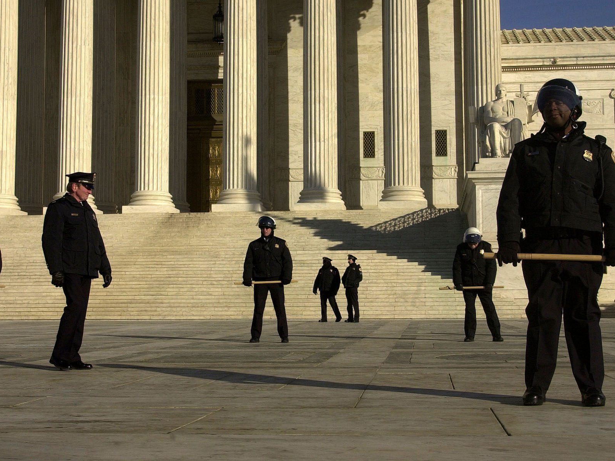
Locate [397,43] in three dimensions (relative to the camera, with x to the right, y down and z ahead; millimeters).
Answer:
(3810, -7891, 37999)

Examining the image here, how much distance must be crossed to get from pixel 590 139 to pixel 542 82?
37.5 meters

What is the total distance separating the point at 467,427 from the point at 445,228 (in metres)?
29.6

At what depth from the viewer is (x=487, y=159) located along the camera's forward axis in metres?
28.9

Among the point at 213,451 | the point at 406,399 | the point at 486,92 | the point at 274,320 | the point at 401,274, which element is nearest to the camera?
the point at 213,451

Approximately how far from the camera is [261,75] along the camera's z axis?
133 ft

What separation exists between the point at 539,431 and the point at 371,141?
4205 cm

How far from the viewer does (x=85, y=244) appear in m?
10.1

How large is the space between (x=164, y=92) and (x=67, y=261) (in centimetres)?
2942

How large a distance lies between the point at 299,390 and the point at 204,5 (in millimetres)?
44060

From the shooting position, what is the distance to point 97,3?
42.1 m

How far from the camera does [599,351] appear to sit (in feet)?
21.7

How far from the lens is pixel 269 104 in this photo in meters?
47.6

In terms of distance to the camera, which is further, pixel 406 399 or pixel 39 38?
pixel 39 38

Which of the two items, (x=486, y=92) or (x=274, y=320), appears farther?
(x=486, y=92)

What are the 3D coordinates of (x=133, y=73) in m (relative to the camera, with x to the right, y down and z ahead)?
(-9.31, -8.37, 47.80)

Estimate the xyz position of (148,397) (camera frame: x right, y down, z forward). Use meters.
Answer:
(-1.25, 1.30, 7.00)

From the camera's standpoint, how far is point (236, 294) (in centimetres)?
2632

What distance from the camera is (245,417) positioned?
19.2ft

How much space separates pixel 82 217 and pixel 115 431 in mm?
5299

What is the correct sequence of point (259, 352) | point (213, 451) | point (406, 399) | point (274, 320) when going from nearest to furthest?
point (213, 451), point (406, 399), point (259, 352), point (274, 320)

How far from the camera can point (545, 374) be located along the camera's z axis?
653cm

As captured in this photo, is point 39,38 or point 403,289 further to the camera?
point 39,38
